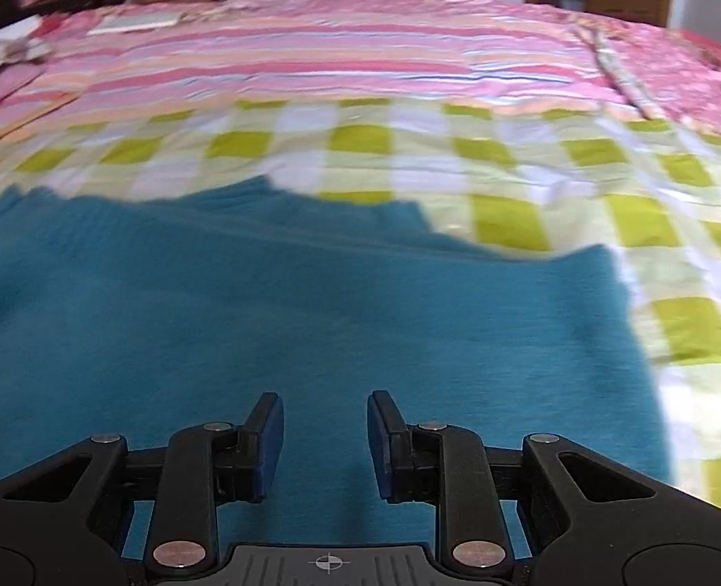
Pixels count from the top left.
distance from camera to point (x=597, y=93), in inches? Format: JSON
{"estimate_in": 22.7}
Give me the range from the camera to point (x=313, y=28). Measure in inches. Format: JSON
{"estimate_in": 31.1}
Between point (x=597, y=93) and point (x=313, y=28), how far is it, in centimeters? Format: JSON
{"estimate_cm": 48.3}
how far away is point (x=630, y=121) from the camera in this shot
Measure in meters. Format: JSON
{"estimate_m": 0.517}
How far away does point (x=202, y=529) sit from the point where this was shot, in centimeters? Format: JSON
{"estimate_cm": 6.2}
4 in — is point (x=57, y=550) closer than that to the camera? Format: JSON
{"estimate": true}
